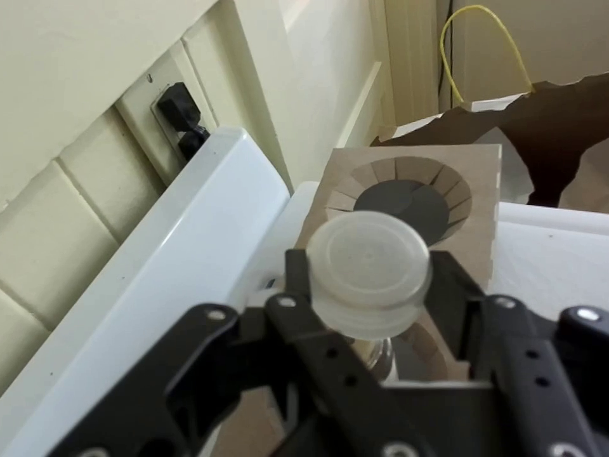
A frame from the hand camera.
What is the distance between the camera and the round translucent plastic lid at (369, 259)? 0.164 m
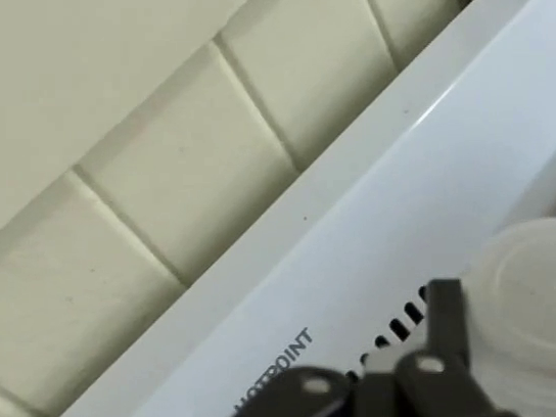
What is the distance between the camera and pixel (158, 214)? 0.351 m
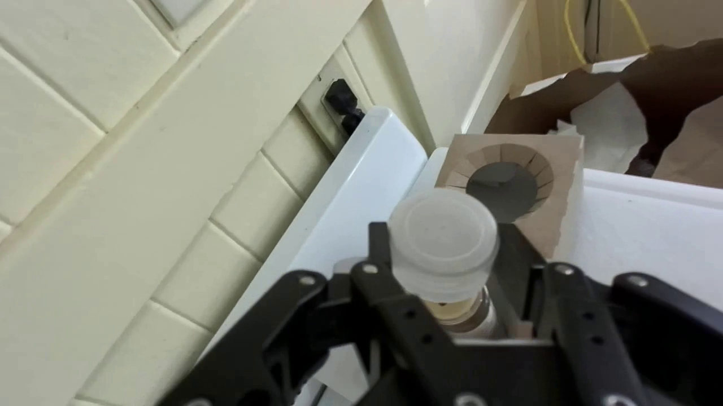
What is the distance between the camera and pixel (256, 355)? 0.088 m
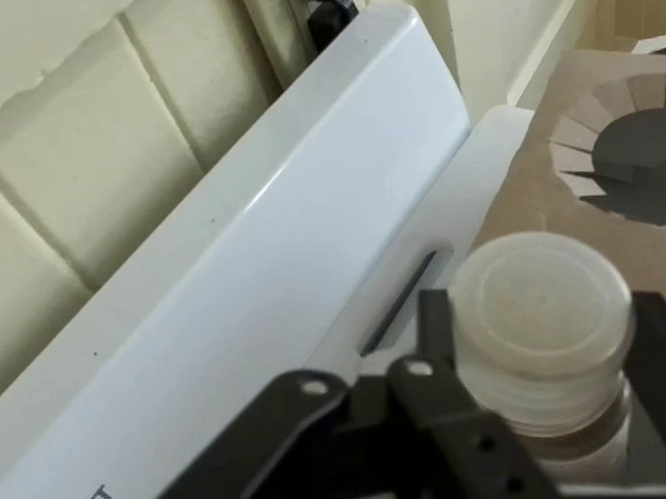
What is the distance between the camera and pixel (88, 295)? 0.325 m
